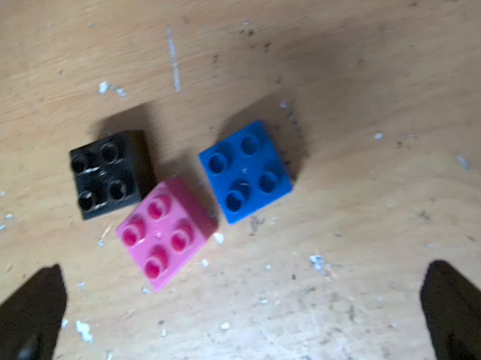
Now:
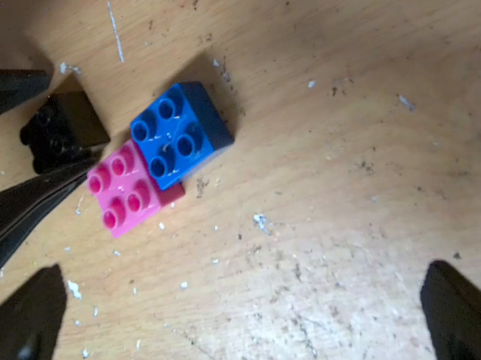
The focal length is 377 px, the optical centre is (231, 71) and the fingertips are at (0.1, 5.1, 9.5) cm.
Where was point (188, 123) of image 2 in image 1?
[269, 161]
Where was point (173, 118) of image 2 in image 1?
[254, 154]
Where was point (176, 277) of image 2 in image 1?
[217, 317]
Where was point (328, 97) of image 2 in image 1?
[393, 149]
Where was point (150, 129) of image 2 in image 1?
[227, 163]
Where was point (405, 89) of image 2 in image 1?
[463, 149]
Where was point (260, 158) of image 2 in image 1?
[322, 201]
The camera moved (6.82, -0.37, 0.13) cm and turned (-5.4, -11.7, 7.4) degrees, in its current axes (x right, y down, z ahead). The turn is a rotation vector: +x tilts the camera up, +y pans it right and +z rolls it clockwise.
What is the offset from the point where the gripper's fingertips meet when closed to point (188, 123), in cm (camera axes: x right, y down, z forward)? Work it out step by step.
Match in image 1: (269, 161)
Lens distortion: small
With the camera's turn undone = (269, 161) rotated by (5.4, 11.7, -7.4) degrees = (358, 117)
Shift in x = 358 - 188 = 170 px
Pixels from centre = 358 - 231 = 127 px
Depth = (focal length * move right - pixels from centre * move ahead) / shift = (377 * 6.82 - 127 * 0.13) / 170 = (2571.14 - 16.51) / 170 = 2554.63 / 170 = 15.0 cm
Right of the camera ~ -1.7 cm
Down from the camera ~ 1.9 cm
From the fingertips = (right, down, depth) - fingertips = (-1.7, 1.9, 15.0) - (0.1, 5.1, 9.5) = (-1.8, -3.2, 5.5) cm
Between the fingers? no
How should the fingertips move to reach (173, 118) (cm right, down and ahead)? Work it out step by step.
Match in image 1: (254, 154)
Lens distortion: small
With the camera's turn undone = (254, 154) rotated by (5.4, 11.7, -7.4) degrees = (341, 111)
Shift in x = 341 - 173 = 168 px
Pixels from centre = 341 - 231 = 110 px
Depth = (focal length * move right - pixels from centre * move ahead) / shift = (377 * 6.82 - 110 * 0.13) / 168 = (2571.14 - 14.3) / 168 = 2556.84 / 168 = 15.2 cm
Right of the camera = (x - centre x) * depth / focal length = (173 - 231) * 15.2 / 377 = -2.3 cm
Down from the camera = (y - centre y) * depth / focal length = (118 - 71) * 15.2 / 377 = 1.9 cm
From the fingertips = (right, down, depth) - fingertips = (-2.3, 1.9, 15.2) - (0.1, 5.1, 9.5) = (-2.4, -3.2, 5.7) cm
Between the fingers? no
